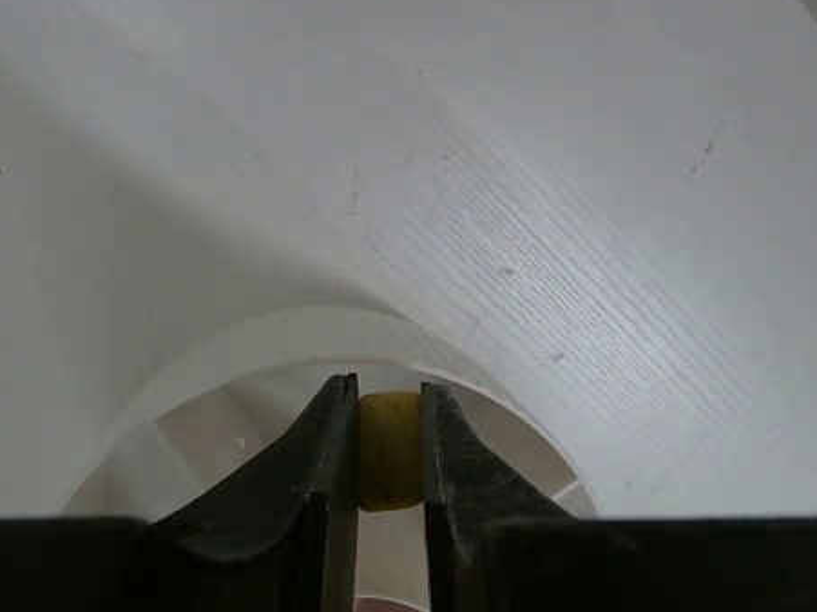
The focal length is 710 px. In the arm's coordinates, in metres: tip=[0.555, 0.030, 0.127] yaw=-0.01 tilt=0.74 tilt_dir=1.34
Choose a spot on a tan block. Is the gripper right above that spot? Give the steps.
Tan block: pixel (386, 449)
Spot straight below the gripper: (395, 395)
Gap right in the picture ~ -0.005 m
Gap up in the picture ~ -0.005 m
Picture right, in the arm's axes = (cos(yaw), sin(yaw)) = (cos(-0.01), sin(-0.01)) = (1.000, -0.010)
Picture up, in the arm's axes = (-sin(yaw), cos(yaw)) = (0.010, 1.000)
Move = gap right * picture right + gap up * picture up = -0.005 * (1.000, -0.010) + (-0.005) * (0.010, 1.000) = (-0.005, -0.005) m
Goal = tip + move = (0.555, 0.030) + (-0.005, -0.005) = (0.550, 0.025) m
Length of the move = sqrt((-0.005)**2 + (-0.005)**2) = 0.007 m
Lined up (within 0.02 m)? 0.007 < 0.02, so yes
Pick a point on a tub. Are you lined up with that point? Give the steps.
Tub: pixel (203, 372)
Spot straight below the gripper: (395, 395)
Gap right in the picture ~ -0.051 m
Gap up in the picture ~ -0.018 m, ignoring height (the point only appears above the landing spot because of the viewpoint)
Picture right, in the arm's axes = (cos(yaw), sin(yaw)) = (cos(-0.01), sin(-0.01)) = (1.000, -0.010)
Picture up, in the arm's axes = (-sin(yaw), cos(yaw)) = (0.010, 1.000)
Move = gap right * picture right + gap up * picture up = -0.051 * (1.000, -0.010) + (-0.018) * (0.010, 1.000) = (-0.051, -0.017) m
Goal = tip + move = (0.555, 0.030) + (-0.051, -0.017) = (0.504, 0.013) m
Length of the move = sqrt((-0.051)**2 + (-0.017)**2) = 0.054 m
Lined up (within 0.02 m)? 0.054 >= 0.02, so no
